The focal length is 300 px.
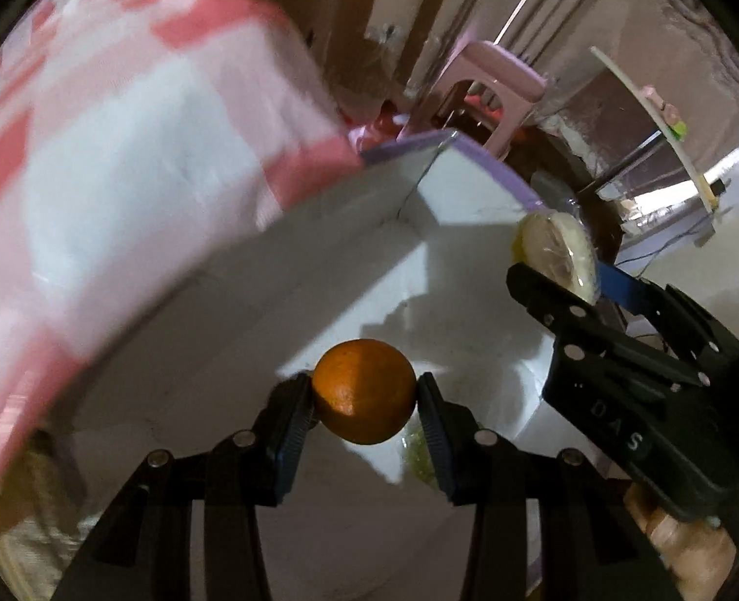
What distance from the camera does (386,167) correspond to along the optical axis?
16.9 cm

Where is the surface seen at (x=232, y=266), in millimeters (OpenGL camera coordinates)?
(-69, 18, -142)

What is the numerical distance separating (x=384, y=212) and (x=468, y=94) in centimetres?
131.7

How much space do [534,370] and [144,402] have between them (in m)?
0.339

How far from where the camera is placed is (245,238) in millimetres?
59

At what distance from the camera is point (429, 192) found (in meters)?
0.229

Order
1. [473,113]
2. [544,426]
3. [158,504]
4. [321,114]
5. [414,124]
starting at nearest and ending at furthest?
[158,504], [321,114], [544,426], [414,124], [473,113]

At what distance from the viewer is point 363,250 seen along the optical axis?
0.840 feet

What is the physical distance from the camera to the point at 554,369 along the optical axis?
0.076m

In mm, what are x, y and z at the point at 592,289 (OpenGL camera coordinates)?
(124, 7, -133)

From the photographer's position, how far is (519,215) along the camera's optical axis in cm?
19.1

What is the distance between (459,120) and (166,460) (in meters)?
1.445

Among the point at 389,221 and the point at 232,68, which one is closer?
the point at 232,68

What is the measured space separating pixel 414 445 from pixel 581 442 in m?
0.137

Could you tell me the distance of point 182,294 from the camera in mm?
122

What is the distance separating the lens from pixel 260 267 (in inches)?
6.51

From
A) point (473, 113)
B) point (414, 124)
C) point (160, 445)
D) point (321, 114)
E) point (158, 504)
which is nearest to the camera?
point (158, 504)

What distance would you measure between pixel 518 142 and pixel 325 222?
1518 millimetres

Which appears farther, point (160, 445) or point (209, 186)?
point (160, 445)

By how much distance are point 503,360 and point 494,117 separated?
4.023 feet

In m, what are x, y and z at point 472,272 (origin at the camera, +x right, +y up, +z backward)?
(0.093, 0.025, -0.259)

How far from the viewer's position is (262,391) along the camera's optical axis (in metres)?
0.204

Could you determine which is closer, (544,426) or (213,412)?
(213,412)
